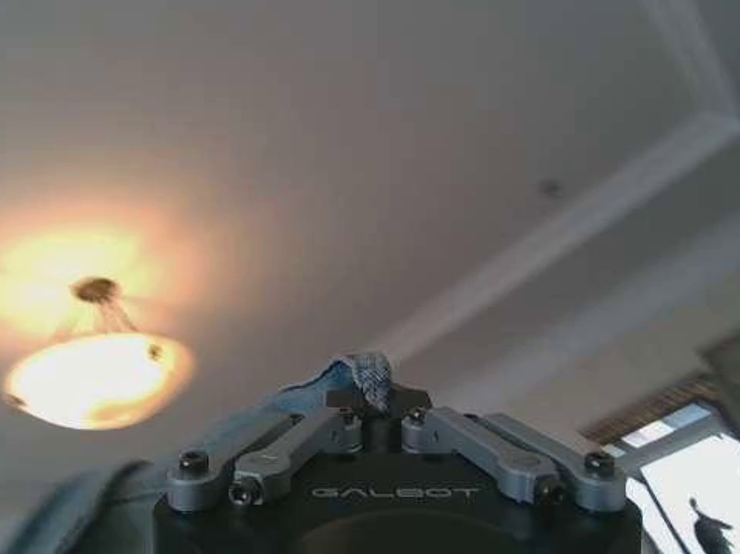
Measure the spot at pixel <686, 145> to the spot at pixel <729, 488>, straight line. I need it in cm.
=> ~194 centimetres
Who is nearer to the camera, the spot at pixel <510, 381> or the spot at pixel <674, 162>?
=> the spot at pixel <674, 162>
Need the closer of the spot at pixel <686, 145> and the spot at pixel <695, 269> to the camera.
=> the spot at pixel <686, 145>
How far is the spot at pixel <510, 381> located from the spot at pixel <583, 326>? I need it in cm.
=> ~51 centimetres
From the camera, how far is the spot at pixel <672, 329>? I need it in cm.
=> ~316 centimetres
